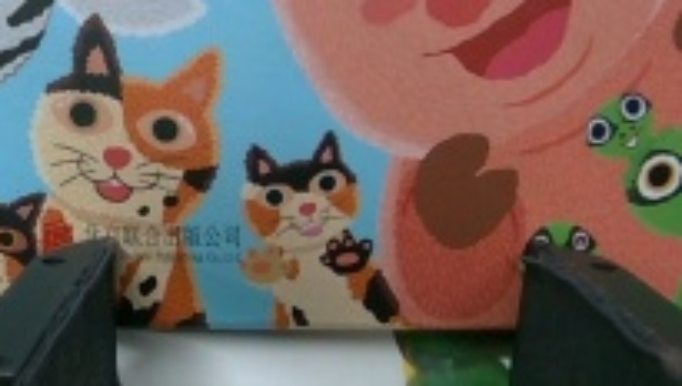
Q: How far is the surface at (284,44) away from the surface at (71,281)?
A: 35 millimeters
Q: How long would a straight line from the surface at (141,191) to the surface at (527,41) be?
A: 48 millimeters
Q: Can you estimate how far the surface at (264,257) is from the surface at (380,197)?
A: 16 millimeters
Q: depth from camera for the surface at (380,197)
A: 89 millimeters
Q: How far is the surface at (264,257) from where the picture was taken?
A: 91 millimeters
